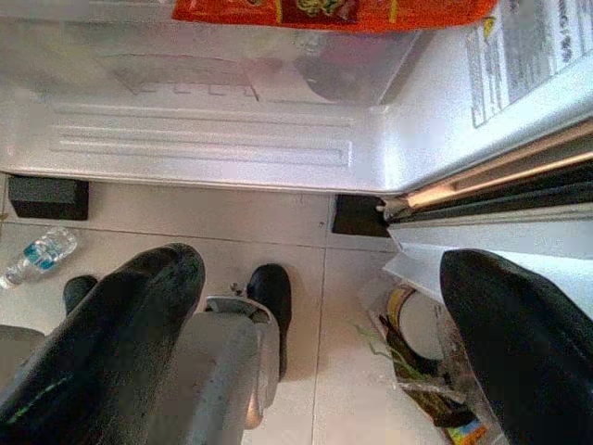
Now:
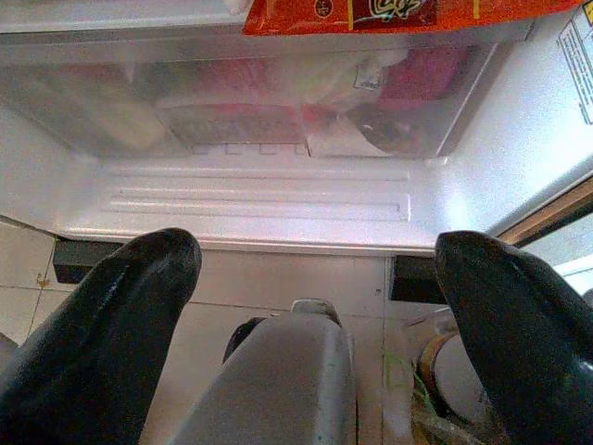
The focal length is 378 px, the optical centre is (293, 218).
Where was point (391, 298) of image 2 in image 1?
[333, 230]
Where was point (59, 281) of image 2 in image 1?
[19, 215]
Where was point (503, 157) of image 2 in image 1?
[427, 121]
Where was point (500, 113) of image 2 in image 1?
[428, 80]
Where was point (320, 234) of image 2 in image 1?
[268, 176]
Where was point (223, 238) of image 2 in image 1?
[178, 179]
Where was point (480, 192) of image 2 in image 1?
[409, 146]
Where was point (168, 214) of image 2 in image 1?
[121, 155]
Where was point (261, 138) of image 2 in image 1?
[209, 81]
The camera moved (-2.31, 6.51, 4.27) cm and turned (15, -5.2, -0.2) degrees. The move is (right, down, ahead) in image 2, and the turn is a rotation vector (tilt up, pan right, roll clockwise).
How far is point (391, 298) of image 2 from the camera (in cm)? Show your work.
Match in image 1: (333, 230)
Lens distortion: small
Corrected for the turn = (333, 230) rotated by (-15, 5.2, 0.2) degrees = (371, 333)
Disparity in y = 333 - 298 = 35 px
Pixels from centre = 333 - 218 = 115 px
Depth = (focal length * move down - pixels from centre * move ahead) / disparity = (378 * 6.51 - 115 * 4.27) / 35 = (2460.78 - 491.05) / 35 = 1969.73 / 35 = 56.3 cm
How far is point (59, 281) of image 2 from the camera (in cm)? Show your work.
Match in image 1: (19, 215)
Lens distortion: small
Corrected for the turn = (19, 215) rotated by (-15, 5.2, 0.2) degrees = (61, 312)
Disparity in y = 312 - 281 = 31 px
Pixels from centre = 312 - 218 = 94 px
Depth = (focal length * move down - pixels from centre * move ahead) / disparity = (378 * 6.51 - 94 * 4.27) / 31 = (2460.78 - 401.38) / 31 = 2059.4 / 31 = 66.4 cm
